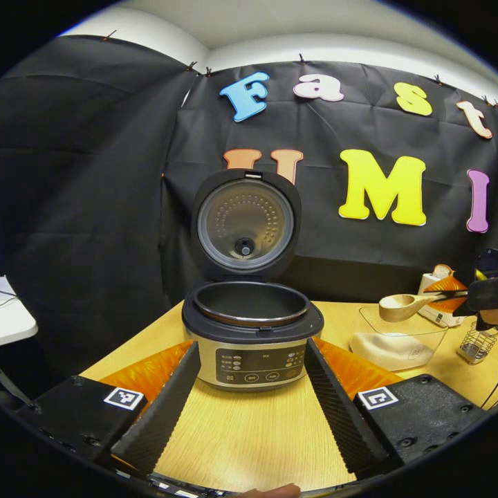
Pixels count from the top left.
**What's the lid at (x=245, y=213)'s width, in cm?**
Around 20.2 cm.

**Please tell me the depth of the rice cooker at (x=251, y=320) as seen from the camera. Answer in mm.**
Around 249 mm.

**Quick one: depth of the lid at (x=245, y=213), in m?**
Around 0.408 m.

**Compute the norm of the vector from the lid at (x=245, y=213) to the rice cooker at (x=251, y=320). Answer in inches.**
Around 9.3 in.

